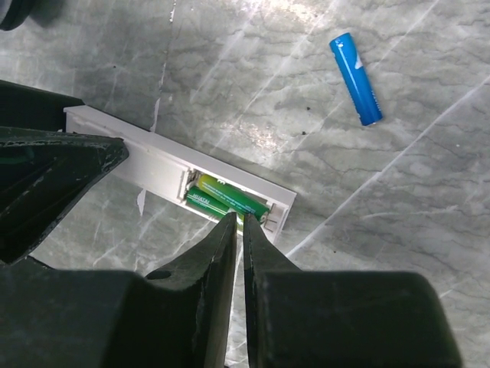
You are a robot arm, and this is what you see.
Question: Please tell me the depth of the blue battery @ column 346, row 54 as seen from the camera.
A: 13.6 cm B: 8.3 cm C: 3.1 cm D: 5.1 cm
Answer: A

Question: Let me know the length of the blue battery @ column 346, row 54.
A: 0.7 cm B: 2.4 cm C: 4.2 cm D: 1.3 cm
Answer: C

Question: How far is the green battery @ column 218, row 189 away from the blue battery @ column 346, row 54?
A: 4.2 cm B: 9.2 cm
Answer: B

